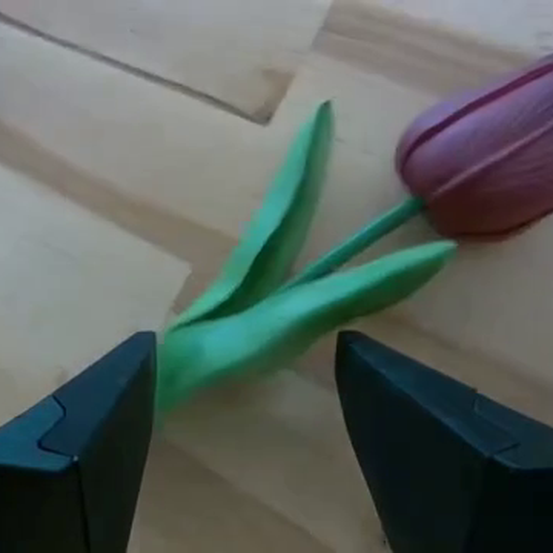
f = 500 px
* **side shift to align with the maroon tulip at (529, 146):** right: 5 centimetres
